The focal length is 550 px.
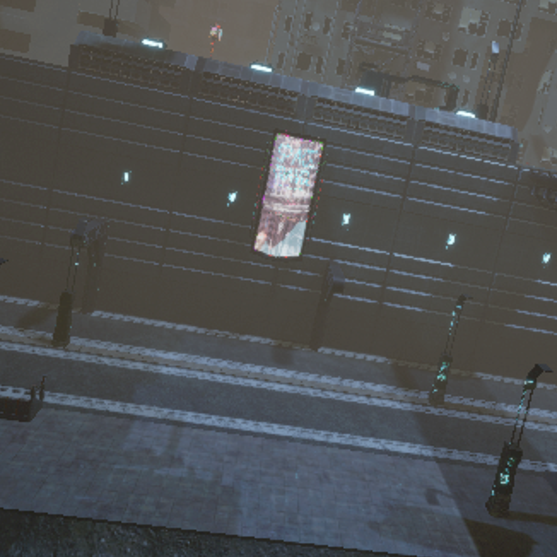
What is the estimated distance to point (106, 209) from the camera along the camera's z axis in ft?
95.2

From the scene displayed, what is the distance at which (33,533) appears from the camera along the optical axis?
16.6 meters

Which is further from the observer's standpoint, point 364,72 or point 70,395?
point 364,72

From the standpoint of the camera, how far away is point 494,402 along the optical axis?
28112 mm

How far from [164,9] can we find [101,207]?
47.2 m

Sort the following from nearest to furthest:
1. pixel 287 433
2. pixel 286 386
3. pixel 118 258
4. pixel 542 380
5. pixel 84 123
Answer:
pixel 287 433, pixel 286 386, pixel 84 123, pixel 118 258, pixel 542 380

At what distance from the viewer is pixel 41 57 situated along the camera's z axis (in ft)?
132

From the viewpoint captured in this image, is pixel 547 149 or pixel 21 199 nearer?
pixel 21 199

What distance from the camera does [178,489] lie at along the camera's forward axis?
18.4m

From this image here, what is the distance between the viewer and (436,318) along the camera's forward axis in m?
30.6

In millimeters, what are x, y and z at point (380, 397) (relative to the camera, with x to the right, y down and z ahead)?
(4937, 5418, 26524)

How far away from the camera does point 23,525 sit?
1660 centimetres

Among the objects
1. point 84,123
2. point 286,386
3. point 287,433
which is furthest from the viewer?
point 84,123

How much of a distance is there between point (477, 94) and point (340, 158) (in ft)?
68.6

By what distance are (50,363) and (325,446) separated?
11.8m

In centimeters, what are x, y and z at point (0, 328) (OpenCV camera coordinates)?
(-1224, 198, 2671)

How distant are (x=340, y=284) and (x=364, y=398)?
533 cm

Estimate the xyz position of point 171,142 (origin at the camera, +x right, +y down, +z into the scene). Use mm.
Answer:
(-5353, -7084, 28010)

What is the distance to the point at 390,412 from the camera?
82.8 ft

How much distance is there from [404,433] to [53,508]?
1329cm

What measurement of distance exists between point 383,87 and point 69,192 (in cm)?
1779

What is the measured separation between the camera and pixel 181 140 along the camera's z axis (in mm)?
28063
